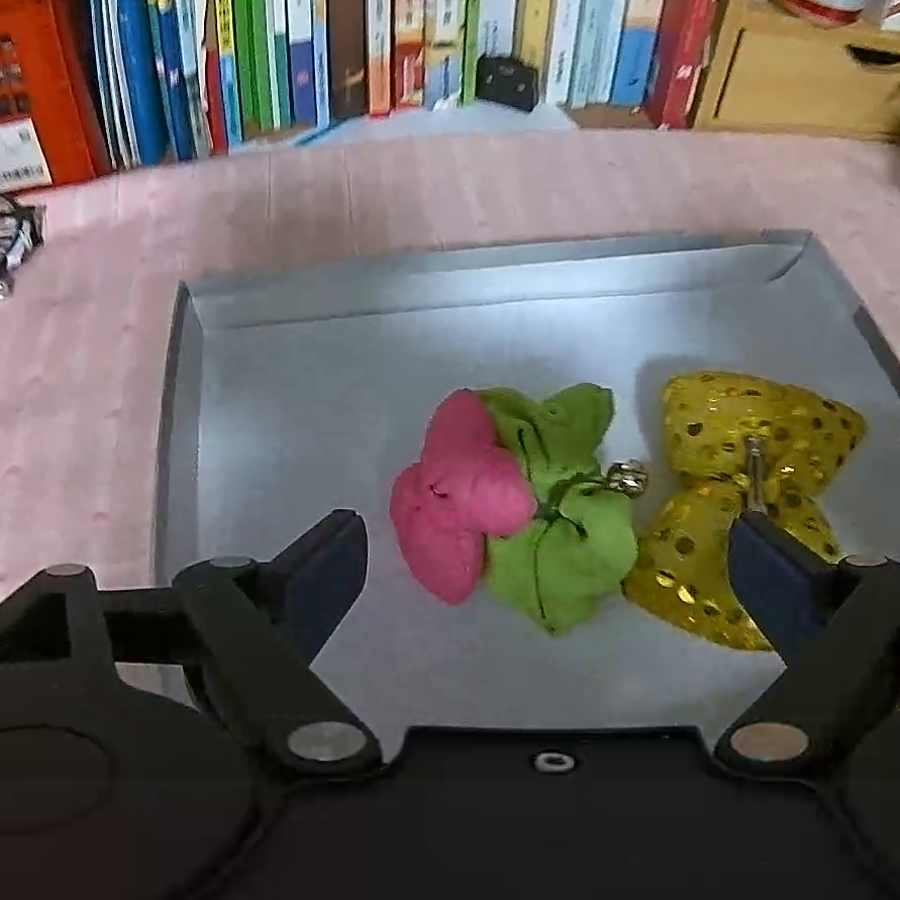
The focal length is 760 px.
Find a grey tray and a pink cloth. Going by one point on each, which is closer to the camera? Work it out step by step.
Grey tray: pixel (302, 381), depth ~ 29.7 cm
Pink cloth: pixel (465, 490), depth ~ 21.6 cm
Depths: 21.6 < 29.7
Closer to the camera: pink cloth
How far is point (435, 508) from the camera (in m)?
0.225
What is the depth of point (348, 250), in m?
0.361
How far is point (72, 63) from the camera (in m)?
0.316
